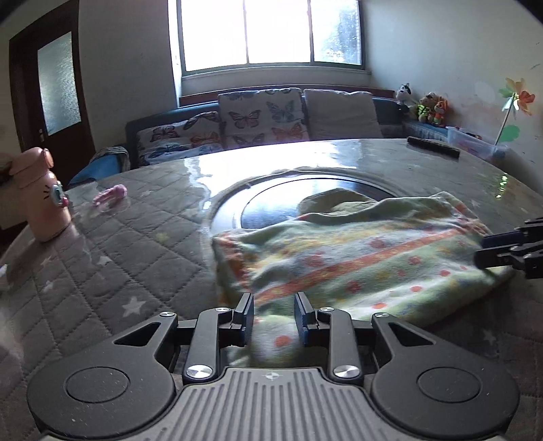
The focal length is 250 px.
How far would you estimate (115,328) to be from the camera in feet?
0.57

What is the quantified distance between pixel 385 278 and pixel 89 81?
232.5 cm

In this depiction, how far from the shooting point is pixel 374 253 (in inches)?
8.09

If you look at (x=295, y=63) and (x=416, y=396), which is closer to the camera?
(x=416, y=396)

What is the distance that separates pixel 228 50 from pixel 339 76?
1254 mm

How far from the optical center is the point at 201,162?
51.7cm

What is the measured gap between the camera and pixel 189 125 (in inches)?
62.20

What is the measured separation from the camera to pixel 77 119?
5.280ft

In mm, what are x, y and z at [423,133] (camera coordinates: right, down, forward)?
(1236, -865, 1684)

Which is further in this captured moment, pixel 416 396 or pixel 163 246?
pixel 163 246

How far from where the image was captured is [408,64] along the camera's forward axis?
1.76 m

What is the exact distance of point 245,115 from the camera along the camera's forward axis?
1626 millimetres

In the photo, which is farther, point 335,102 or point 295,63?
point 295,63

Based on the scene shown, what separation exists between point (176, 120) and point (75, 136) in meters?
1.07

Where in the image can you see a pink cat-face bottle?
(45, 196)

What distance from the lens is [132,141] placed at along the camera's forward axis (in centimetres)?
156.8

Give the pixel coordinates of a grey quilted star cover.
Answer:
[111,271]

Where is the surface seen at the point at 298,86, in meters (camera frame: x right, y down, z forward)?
(0.243, -1.521, 2.185)

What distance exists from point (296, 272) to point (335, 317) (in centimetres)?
9.6

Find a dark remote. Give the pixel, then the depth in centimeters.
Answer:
[432, 146], 57.7 centimeters
